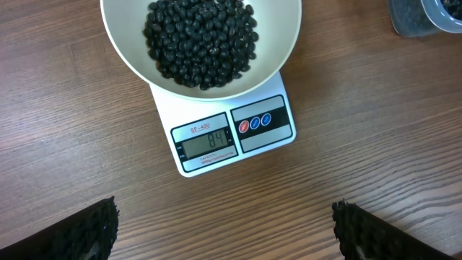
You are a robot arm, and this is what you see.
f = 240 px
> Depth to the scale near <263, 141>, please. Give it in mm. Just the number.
289
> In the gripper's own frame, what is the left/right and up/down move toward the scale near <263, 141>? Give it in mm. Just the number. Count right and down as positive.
(39, 67)
